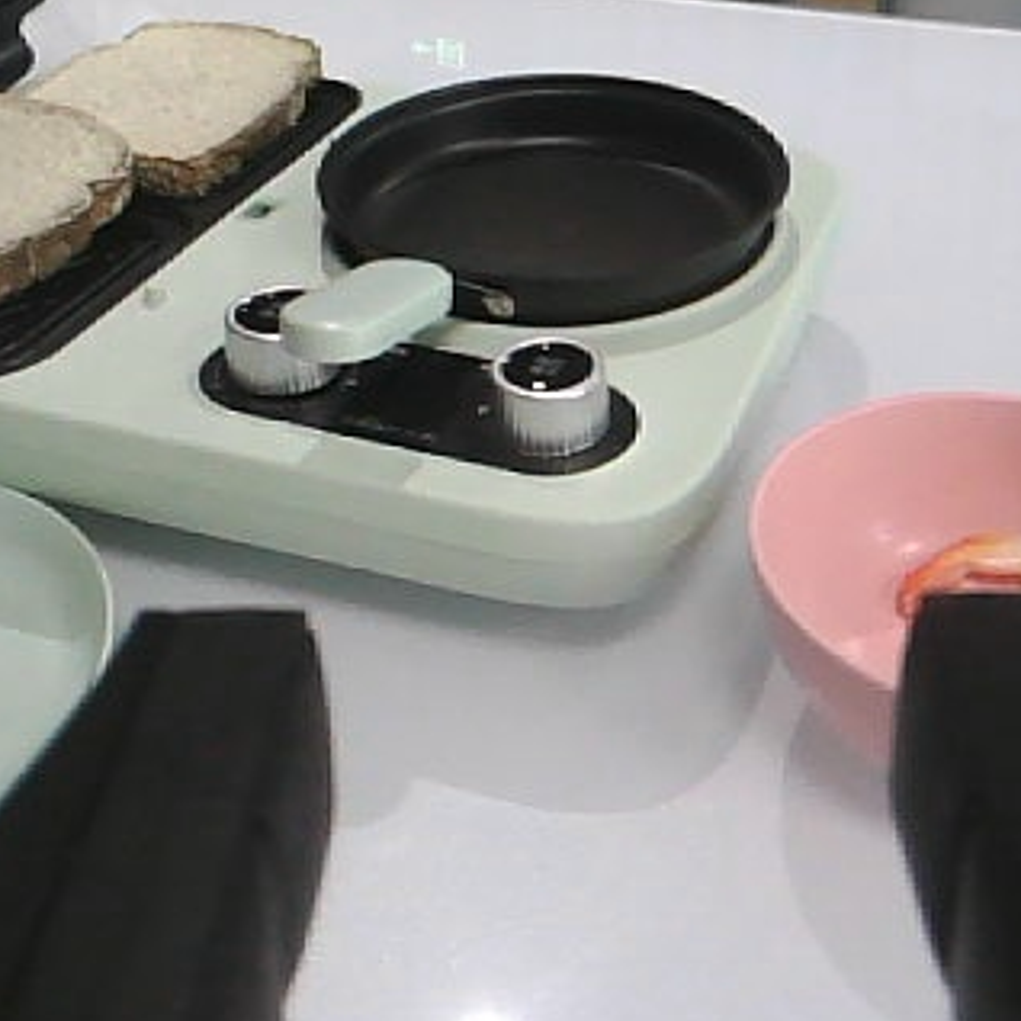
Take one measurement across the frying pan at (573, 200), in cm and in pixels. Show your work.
Actual size ≈ 15.5 cm
Edges: (322, 199), (781, 199)
Size in the image = 781 − 322 = 459 px
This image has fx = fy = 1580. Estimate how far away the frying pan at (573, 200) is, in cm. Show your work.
Distance = focal length × actual size ÷ size in the image = 1580 × 15.5 ÷ 459 = 53.4 cm
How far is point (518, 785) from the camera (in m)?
0.409
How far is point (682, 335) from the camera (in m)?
0.487
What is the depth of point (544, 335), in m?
0.488
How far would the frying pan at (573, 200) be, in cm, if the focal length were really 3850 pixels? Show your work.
Distance = focal length × actual size ÷ size in the image = 3850 × 15.5 ÷ 459 = 130.0 cm
